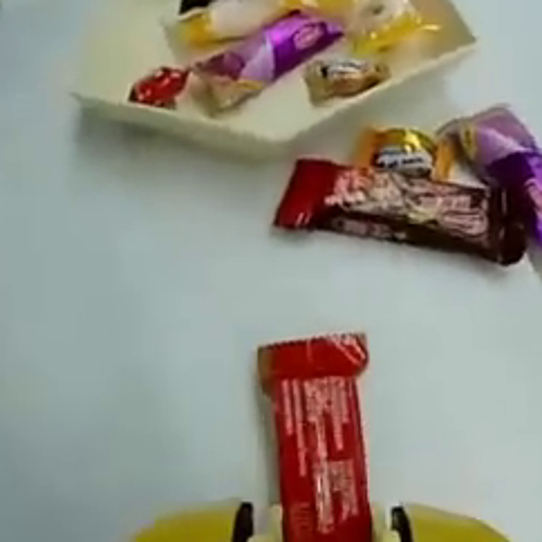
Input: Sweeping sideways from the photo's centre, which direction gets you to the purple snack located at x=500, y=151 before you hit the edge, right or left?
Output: right
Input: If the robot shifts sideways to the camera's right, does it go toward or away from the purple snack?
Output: toward
